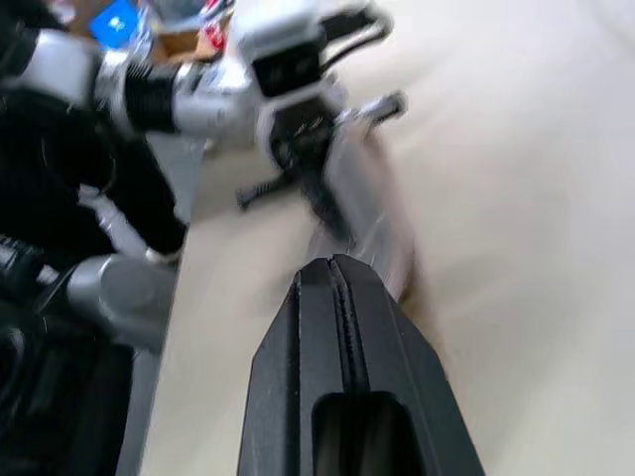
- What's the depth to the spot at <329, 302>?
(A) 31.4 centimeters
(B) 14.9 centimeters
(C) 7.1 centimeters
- (C)
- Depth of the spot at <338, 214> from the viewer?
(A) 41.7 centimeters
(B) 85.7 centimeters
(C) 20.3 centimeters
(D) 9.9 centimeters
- (C)
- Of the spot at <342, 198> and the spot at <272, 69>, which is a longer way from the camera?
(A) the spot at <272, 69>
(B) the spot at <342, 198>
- (A)
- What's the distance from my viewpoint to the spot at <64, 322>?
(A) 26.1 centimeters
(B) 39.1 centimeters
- (B)
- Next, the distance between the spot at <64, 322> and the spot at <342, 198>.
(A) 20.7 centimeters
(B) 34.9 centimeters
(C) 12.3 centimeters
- (B)
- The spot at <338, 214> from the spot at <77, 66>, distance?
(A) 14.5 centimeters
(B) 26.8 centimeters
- (B)
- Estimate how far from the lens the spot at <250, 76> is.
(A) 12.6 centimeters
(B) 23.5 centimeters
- (B)
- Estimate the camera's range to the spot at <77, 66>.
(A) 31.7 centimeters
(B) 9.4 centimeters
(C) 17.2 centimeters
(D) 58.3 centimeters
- (A)
